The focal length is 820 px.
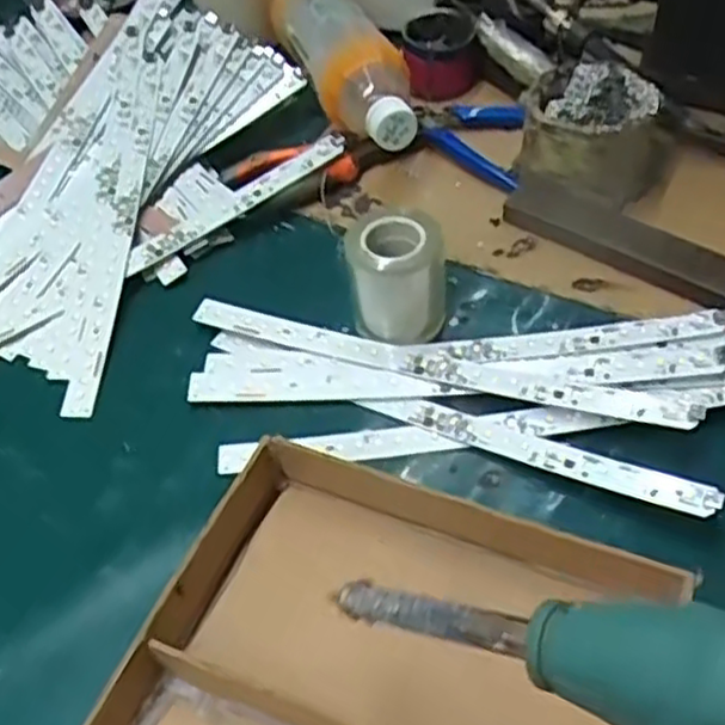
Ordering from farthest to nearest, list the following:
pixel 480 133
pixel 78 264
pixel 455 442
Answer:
pixel 480 133
pixel 78 264
pixel 455 442

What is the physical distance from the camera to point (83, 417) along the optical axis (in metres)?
0.462

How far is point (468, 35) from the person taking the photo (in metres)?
0.599

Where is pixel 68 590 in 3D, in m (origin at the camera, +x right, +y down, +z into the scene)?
(-0.139, 0.108, 0.389)

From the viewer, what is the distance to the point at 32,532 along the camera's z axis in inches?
16.33

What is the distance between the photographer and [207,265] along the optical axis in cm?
53.3

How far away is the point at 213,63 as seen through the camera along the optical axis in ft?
1.935

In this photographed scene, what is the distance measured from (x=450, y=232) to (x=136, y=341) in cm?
20.7

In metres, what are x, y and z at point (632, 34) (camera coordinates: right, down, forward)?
(0.191, -0.232, 0.581)

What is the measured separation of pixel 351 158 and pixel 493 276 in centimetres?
13.9

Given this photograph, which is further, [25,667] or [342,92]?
[342,92]

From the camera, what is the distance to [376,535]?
39.4 cm

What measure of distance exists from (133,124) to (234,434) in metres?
0.257

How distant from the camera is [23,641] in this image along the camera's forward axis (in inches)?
14.95

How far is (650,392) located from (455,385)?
9.9 cm

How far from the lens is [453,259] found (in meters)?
0.517

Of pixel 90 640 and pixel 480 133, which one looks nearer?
pixel 90 640

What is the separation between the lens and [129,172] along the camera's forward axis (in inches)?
21.84

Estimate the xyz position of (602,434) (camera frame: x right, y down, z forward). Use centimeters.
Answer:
(12.0, 3.6, 41.2)

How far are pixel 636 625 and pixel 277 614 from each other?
0.188m

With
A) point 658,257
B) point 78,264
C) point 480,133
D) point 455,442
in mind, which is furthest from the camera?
point 480,133

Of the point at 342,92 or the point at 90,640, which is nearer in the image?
the point at 90,640
